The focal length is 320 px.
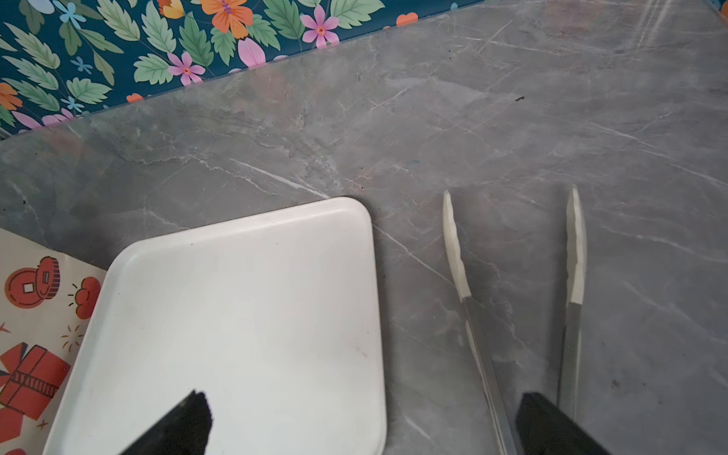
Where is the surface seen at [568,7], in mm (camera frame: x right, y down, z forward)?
(242, -245, 376)

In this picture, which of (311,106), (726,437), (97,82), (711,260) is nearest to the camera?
(726,437)

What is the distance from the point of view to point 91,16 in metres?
0.47

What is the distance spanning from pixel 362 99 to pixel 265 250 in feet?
0.69

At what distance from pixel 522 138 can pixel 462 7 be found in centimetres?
25.6

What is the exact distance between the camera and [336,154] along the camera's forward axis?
36.3cm

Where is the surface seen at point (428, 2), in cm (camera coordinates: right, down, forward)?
(9.2, -30.3, 45.4)

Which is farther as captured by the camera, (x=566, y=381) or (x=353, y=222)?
(x=353, y=222)

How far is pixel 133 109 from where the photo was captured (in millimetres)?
535

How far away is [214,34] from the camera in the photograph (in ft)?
1.61

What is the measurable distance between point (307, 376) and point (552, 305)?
194 millimetres

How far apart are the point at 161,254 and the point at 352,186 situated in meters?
0.23

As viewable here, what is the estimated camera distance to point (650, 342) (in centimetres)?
21.0

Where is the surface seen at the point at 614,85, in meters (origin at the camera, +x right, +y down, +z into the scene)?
(0.244, -0.130, 0.309)

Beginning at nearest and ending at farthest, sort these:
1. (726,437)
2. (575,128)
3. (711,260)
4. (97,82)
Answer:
(726,437) → (711,260) → (575,128) → (97,82)

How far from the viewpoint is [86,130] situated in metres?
0.54

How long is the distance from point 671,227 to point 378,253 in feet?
0.74

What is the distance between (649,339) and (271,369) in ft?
0.90

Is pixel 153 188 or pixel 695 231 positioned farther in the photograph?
pixel 153 188

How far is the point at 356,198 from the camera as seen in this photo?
0.33 metres

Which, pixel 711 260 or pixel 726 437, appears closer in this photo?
pixel 726 437

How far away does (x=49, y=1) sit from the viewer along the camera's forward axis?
45.3 centimetres

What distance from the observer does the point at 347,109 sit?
393 mm
